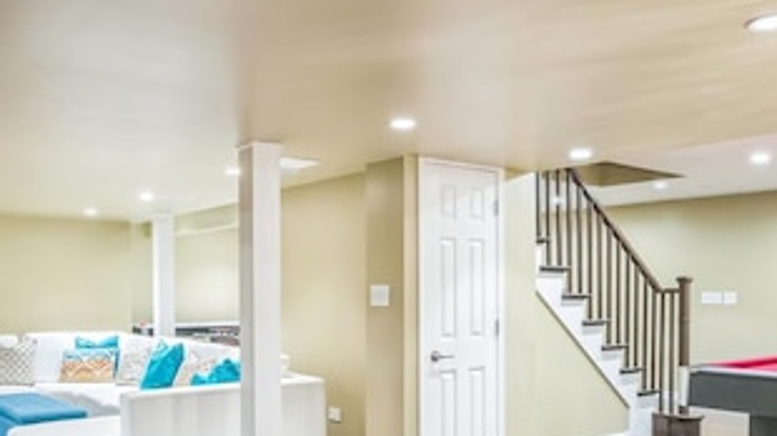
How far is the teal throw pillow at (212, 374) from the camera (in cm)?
496.1
